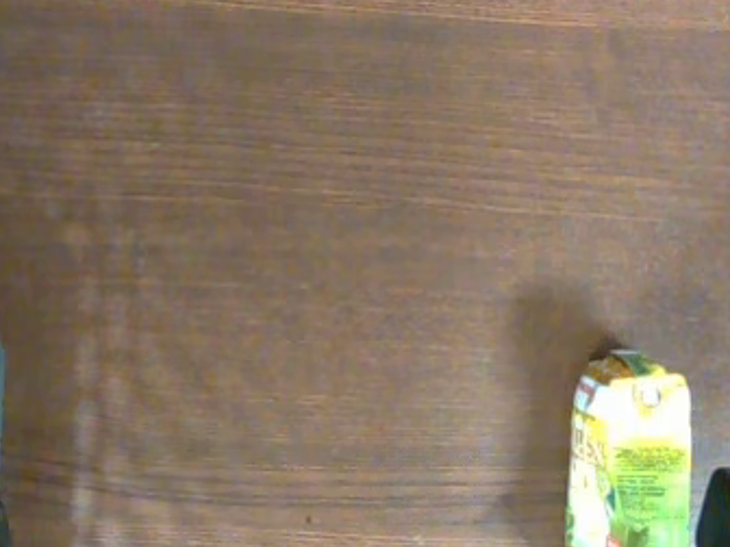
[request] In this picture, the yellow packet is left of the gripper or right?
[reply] right
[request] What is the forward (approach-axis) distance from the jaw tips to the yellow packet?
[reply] 0.179 meters
